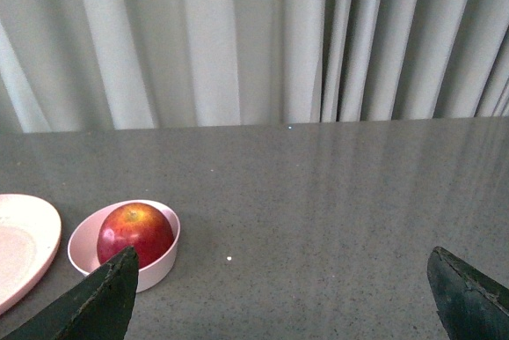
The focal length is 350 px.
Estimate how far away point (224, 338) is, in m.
0.327
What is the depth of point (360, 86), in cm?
67.3
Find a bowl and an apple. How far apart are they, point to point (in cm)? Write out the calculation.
Bowl: pixel (83, 253), depth ≈ 38.1 cm
Apple: pixel (135, 224), depth ≈ 35.7 cm
Gap in the image plane ≈ 7.5 cm
Depth gap = 38.1 − 35.7 = 2.4 cm
Distance = √(gap in the image plane² + depth gap²) = √(7.5² + 2.4²) = 7.9 cm
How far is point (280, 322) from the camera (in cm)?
34.0
